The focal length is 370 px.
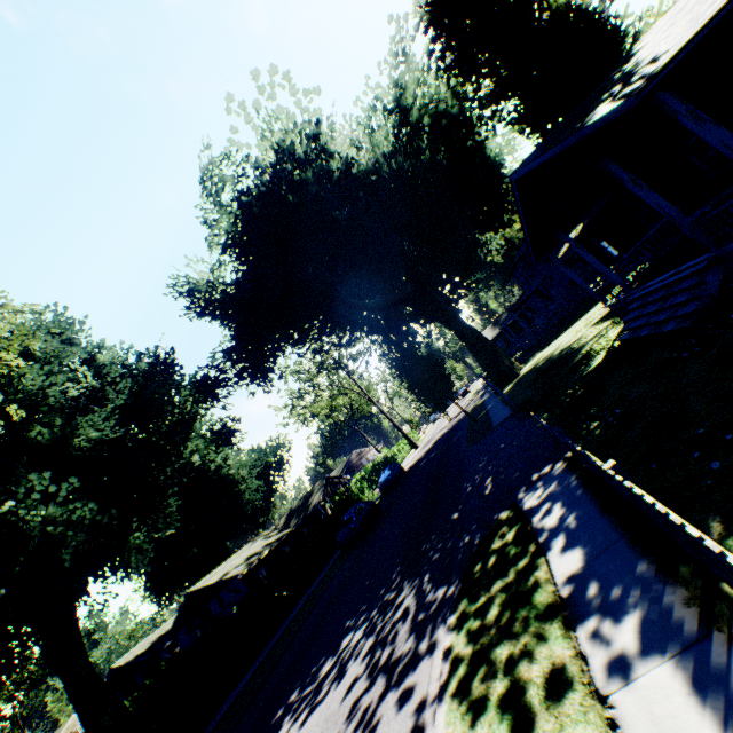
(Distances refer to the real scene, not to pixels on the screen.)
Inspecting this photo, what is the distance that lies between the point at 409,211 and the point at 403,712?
29.4 m

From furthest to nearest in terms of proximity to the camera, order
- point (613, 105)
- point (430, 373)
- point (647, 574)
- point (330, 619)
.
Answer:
point (430, 373) → point (330, 619) → point (613, 105) → point (647, 574)

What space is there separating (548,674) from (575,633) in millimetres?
510

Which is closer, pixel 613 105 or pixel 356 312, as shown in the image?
pixel 613 105

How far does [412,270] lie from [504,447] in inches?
738

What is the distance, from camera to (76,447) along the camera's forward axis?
21422 mm

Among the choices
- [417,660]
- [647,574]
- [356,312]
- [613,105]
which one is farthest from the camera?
[356,312]

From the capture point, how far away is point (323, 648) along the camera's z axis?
1049 cm

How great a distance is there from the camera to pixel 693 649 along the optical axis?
295 cm

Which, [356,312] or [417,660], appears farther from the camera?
[356,312]

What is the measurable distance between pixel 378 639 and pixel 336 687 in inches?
48.4

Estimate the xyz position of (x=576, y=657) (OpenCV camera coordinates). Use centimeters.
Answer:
(213, 295, 371)

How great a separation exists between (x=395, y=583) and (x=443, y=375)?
665 inches

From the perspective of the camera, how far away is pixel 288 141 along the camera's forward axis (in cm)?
2708

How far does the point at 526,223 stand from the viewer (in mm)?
14336

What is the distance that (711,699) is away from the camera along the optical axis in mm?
2598

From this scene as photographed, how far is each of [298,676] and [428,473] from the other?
47.2 ft

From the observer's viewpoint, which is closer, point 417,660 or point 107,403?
point 417,660

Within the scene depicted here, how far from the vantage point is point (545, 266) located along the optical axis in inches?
1485

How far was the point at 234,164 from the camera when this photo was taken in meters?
28.2

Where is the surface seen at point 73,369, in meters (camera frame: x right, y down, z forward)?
(-20.36, 0.20, 25.50)

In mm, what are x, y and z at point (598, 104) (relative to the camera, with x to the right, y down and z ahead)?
(5438, -6136, 8594)

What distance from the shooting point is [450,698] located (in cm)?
464
